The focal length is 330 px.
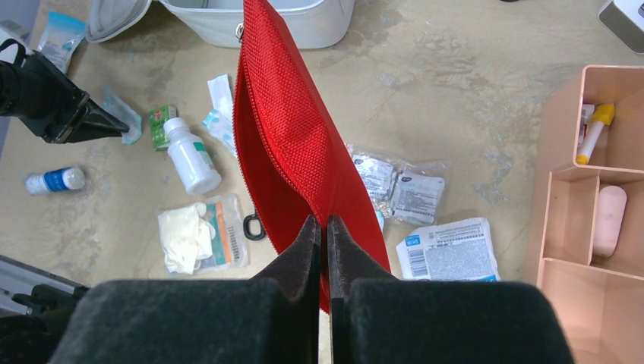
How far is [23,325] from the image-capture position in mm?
372

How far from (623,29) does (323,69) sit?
314mm

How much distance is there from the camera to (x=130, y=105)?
1.609 ft

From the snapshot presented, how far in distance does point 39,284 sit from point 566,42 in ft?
2.531

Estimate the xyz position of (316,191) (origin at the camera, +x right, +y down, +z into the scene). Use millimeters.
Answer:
(-5, 2, 129)

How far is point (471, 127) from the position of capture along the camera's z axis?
0.365 meters

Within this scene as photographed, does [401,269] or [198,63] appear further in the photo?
[198,63]

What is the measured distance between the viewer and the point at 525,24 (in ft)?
1.182

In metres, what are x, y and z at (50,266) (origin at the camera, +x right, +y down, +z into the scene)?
(-0.431, 0.123, 0.506)

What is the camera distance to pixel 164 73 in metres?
0.479

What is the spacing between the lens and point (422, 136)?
1.240 feet

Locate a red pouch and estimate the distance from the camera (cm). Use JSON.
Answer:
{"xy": [285, 129], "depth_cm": 13.0}

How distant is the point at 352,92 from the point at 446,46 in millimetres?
120

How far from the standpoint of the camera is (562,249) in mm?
316

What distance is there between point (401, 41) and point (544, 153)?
0.203m

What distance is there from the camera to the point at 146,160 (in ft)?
1.556

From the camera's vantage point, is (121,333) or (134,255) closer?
(121,333)

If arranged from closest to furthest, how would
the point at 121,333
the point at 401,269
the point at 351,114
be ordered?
the point at 121,333 < the point at 401,269 < the point at 351,114
